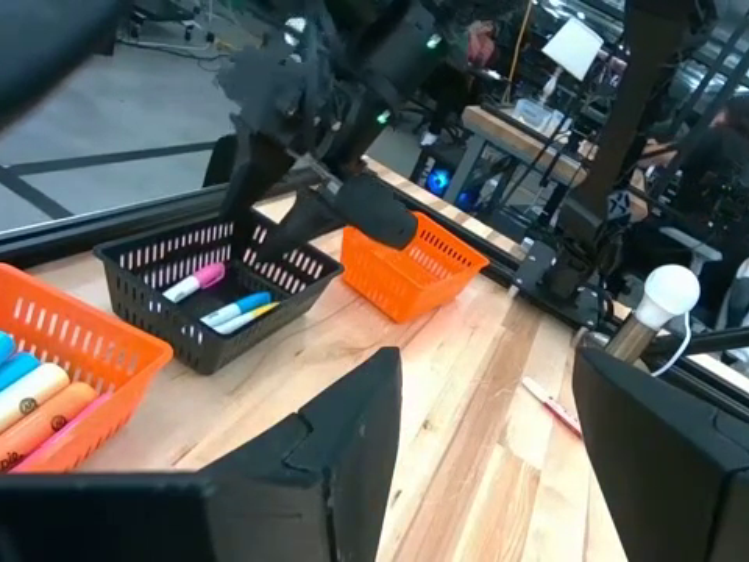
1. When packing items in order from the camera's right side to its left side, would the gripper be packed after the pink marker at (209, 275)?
no
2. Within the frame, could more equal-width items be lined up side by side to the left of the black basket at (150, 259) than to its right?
no
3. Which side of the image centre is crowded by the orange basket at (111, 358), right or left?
left
